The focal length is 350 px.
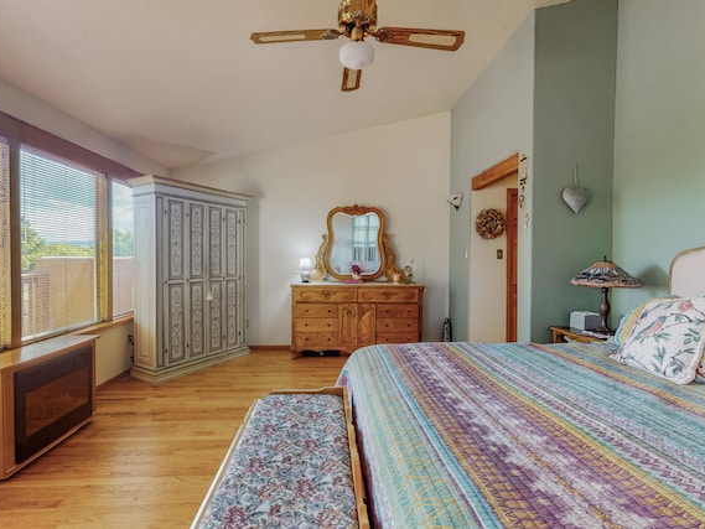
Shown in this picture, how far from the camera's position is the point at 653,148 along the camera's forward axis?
232 centimetres

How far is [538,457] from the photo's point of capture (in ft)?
2.86

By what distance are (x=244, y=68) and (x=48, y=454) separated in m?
2.85

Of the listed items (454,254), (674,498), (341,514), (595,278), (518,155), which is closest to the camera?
(674,498)

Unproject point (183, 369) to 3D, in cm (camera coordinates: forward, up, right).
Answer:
(343, -105, -168)

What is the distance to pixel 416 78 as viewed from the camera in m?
3.30

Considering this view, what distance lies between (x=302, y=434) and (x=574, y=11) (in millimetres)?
3272

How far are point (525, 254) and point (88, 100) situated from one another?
3.51 metres

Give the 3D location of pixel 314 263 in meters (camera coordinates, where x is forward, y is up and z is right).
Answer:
(4.49, 0.02, -0.50)

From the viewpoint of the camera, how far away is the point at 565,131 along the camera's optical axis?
8.59 ft

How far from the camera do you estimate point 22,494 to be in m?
1.72

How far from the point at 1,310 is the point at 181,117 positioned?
200 cm

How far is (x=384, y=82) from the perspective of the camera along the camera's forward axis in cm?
325

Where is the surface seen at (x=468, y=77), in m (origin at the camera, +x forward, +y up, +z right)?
(3.49, 1.83, 1.13)

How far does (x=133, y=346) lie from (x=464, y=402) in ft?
11.2

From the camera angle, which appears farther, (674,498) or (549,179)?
(549,179)

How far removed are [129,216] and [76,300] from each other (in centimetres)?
103

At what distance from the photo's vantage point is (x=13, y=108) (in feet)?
7.35

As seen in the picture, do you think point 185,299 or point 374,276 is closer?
point 185,299

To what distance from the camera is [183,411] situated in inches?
104

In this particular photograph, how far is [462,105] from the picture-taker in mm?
3988

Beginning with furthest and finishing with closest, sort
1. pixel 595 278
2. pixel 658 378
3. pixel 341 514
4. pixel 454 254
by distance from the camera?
1. pixel 454 254
2. pixel 595 278
3. pixel 658 378
4. pixel 341 514

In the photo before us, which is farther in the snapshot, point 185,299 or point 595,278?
point 185,299
